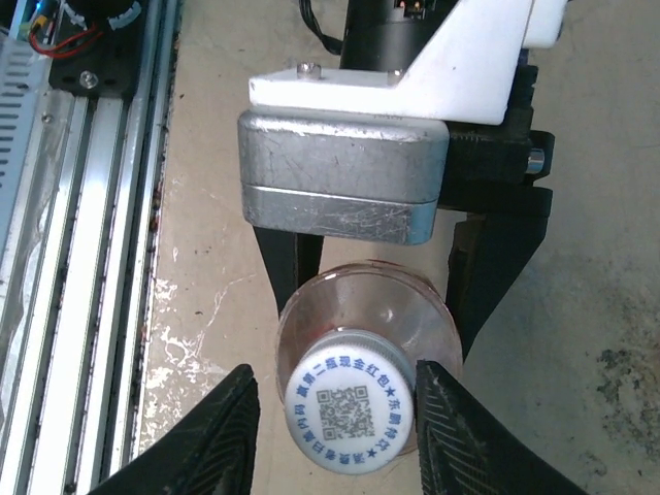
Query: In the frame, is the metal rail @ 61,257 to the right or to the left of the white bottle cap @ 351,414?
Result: left
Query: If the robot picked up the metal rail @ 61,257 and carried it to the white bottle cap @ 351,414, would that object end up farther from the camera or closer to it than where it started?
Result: closer
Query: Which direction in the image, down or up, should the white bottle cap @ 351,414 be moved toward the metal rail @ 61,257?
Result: up
